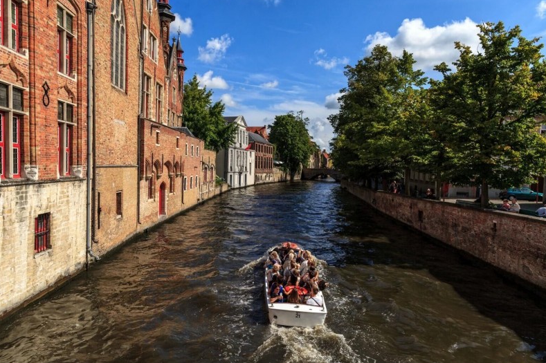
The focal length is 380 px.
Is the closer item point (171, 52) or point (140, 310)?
point (140, 310)

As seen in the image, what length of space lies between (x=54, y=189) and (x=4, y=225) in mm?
2732

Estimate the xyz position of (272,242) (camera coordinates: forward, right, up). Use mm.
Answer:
(22647, -43, -3594)

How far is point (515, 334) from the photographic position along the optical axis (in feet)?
36.5

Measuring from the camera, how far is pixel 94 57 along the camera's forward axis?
15.9 m

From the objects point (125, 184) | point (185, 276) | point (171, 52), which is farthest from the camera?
point (171, 52)

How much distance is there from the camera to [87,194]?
1519 cm

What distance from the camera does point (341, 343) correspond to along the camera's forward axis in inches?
403

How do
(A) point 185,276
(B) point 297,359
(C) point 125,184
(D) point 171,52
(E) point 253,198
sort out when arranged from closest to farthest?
(B) point 297,359 < (A) point 185,276 < (C) point 125,184 < (D) point 171,52 < (E) point 253,198

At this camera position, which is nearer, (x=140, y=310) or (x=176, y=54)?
(x=140, y=310)

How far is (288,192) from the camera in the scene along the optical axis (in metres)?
59.2

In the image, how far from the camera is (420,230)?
2584cm

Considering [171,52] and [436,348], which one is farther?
[171,52]

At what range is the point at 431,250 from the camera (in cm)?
2134

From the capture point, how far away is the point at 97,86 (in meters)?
16.4

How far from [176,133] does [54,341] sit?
2142 cm

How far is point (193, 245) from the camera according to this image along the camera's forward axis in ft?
69.0

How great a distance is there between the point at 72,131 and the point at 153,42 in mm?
13901

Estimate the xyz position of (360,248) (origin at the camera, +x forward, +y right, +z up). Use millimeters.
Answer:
(21912, 4967, -3827)

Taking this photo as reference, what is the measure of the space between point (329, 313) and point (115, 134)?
43.1 feet

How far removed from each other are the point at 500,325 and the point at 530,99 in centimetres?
1097

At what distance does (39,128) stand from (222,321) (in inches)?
326

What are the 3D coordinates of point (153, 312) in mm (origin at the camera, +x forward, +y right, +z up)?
(11996, -3751, -4098)
